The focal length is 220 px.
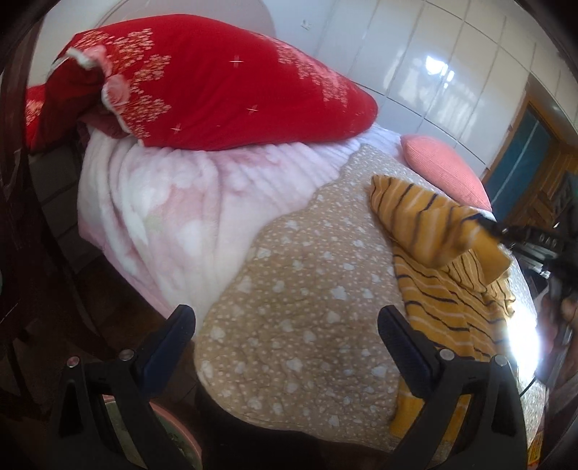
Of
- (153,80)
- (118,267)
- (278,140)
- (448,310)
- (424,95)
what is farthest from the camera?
(424,95)

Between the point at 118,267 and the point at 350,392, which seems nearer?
the point at 350,392

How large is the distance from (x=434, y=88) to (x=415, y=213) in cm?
216.2

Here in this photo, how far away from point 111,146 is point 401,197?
0.481 metres

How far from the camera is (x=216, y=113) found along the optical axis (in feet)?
0.995

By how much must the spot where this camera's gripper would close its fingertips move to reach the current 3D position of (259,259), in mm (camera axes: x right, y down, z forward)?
(-27, -17, 94)

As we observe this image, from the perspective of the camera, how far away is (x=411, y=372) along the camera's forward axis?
0.216 ft

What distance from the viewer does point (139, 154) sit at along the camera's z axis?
0.946 ft

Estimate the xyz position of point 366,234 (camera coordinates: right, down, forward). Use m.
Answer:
(0.120, -0.012, 0.317)

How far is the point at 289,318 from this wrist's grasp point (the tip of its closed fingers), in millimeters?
88

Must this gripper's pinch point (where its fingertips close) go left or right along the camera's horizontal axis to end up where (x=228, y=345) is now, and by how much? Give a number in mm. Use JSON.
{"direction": "left", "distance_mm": 55}

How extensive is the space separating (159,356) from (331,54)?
2.583m

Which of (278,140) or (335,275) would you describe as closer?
(335,275)

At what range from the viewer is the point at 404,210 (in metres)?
0.287

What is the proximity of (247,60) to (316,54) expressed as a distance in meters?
2.275

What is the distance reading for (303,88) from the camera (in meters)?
0.348

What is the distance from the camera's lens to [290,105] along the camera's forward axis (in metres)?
0.363

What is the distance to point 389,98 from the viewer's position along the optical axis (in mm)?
1666

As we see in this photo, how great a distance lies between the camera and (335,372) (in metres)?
0.202

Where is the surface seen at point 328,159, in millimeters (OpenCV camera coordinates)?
(98, -191, 486)

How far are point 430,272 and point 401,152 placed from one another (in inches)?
30.91

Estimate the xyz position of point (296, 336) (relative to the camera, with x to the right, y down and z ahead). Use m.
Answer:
(0.010, 0.094, 0.208)

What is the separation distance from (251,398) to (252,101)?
1.348ft

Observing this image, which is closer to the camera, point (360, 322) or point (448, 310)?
point (360, 322)

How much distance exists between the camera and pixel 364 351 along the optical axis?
7.79 inches

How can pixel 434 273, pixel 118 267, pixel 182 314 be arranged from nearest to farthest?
pixel 182 314, pixel 434 273, pixel 118 267

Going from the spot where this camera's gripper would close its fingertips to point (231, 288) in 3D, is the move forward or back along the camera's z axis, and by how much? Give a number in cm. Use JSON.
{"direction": "forward", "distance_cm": 8.0}
